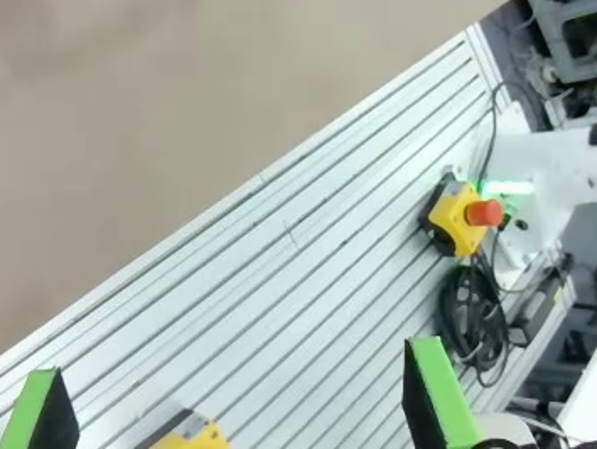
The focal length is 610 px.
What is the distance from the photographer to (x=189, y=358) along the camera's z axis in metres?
0.622

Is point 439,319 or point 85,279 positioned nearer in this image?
point 85,279

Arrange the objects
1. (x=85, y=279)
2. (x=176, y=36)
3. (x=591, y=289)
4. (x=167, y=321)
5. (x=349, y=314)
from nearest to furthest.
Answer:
(x=85, y=279) → (x=176, y=36) → (x=167, y=321) → (x=349, y=314) → (x=591, y=289)

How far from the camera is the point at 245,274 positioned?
66.9cm

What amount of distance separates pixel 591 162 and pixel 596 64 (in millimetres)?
1905

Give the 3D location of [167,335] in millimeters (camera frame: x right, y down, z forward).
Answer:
(-132, 114, 608)

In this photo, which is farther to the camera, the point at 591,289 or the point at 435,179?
the point at 591,289

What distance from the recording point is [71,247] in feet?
1.354

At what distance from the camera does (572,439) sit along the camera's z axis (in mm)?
912

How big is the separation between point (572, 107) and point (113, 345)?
2.644 m

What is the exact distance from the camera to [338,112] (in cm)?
57.6

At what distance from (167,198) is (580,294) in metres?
2.531

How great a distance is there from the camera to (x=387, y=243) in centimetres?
81.0

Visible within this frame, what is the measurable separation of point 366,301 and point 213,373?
238 mm

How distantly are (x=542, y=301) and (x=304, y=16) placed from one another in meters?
0.694

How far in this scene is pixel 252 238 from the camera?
0.676 meters

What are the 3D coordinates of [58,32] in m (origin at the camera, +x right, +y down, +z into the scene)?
(-0.174, -0.140, 0.407)

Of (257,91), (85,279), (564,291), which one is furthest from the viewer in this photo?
(564,291)

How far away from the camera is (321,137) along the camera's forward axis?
74.1cm

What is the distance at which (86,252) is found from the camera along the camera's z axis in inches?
16.52

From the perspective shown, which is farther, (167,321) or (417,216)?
(417,216)

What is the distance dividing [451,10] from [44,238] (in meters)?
0.545

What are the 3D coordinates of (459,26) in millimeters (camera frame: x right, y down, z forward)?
(202, -240, 712)
